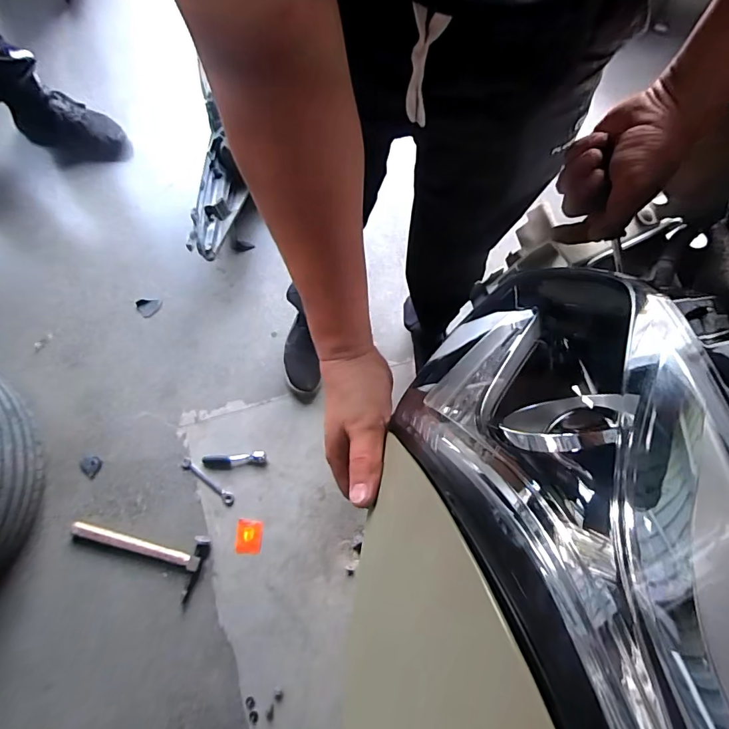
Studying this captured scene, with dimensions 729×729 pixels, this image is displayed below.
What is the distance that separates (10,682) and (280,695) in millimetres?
576

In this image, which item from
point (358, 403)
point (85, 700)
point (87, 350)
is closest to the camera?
point (358, 403)

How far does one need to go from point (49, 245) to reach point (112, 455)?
64.0cm

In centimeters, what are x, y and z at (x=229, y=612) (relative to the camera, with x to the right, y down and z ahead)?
(-31.4, 57.6, 101.4)

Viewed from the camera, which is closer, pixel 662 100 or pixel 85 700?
pixel 662 100

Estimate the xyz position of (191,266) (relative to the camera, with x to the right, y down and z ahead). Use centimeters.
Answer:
(-47.9, -27.1, 120.6)

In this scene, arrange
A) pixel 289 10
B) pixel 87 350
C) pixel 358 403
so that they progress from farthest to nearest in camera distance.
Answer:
pixel 87 350
pixel 358 403
pixel 289 10

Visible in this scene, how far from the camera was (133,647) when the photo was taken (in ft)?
3.24

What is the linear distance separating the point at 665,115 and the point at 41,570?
4.492 feet

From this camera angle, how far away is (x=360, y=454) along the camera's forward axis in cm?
33.4

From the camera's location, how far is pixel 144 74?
149.9 centimetres

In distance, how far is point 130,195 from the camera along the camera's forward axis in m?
1.26

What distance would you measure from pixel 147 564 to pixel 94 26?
162.0 centimetres

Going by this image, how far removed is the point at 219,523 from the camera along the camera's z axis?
104.0 centimetres

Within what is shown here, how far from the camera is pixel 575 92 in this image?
1.576 feet

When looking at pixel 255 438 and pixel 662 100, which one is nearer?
pixel 662 100

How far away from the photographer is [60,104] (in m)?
1.15

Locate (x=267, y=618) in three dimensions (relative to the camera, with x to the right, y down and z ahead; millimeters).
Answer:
(-229, 595, 1023)

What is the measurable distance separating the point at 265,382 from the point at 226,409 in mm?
117

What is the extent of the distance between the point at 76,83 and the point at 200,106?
43.9cm

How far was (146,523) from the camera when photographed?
3.434 ft

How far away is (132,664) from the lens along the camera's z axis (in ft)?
3.21
